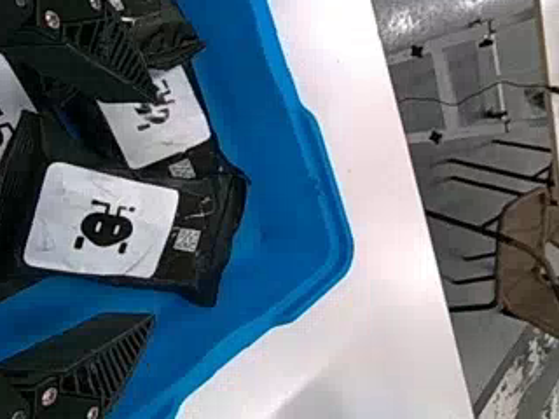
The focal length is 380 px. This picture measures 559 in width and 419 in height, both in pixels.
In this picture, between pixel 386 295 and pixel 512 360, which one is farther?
pixel 512 360

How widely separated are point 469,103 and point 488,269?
95.9 cm

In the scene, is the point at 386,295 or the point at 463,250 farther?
the point at 463,250

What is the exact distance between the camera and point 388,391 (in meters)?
0.448

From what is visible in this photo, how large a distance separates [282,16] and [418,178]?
4.961 feet

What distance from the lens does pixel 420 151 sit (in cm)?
169.1

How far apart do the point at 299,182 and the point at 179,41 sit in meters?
0.119

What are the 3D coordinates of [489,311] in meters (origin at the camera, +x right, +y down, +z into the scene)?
(1.258, 0.613, 2.202)

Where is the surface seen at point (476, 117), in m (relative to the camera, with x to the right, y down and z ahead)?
(1.048, -0.490, 1.967)

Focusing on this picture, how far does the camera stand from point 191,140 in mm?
250

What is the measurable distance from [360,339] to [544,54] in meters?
0.793

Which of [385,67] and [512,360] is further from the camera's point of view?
[512,360]

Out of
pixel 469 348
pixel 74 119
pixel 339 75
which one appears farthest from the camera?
pixel 469 348

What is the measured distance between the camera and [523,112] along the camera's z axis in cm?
227.8

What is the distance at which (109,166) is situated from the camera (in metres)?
0.207

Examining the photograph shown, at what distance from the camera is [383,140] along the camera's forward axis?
0.413 metres

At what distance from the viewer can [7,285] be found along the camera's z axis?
0.220m

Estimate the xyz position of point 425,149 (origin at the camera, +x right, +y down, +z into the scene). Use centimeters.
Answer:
(67.2, -27.8, 171.5)

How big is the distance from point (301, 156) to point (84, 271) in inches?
5.87

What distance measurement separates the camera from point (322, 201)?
27.1cm

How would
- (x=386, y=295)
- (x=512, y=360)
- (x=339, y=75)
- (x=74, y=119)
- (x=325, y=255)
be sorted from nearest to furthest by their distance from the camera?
(x=74, y=119) < (x=325, y=255) < (x=339, y=75) < (x=386, y=295) < (x=512, y=360)

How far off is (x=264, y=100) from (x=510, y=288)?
4.910 ft

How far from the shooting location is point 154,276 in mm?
229
